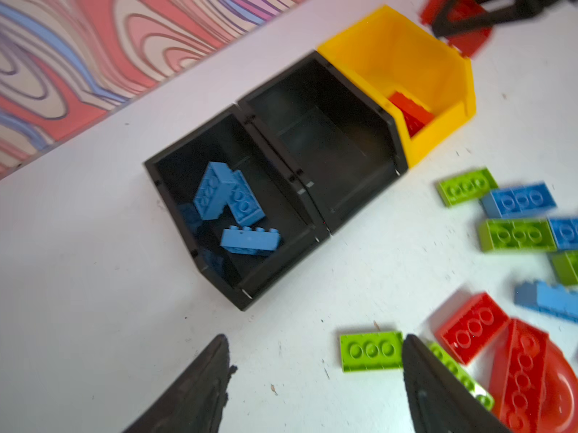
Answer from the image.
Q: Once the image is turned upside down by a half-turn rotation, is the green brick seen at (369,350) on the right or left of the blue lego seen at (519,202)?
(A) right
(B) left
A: (A)
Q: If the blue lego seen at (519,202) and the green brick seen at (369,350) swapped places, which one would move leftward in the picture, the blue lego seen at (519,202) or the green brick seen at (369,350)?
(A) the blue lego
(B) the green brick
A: (A)
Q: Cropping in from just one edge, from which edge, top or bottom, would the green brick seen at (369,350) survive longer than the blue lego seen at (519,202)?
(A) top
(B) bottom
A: (A)
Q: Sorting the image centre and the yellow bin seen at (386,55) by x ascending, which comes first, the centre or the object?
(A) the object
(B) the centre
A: (B)
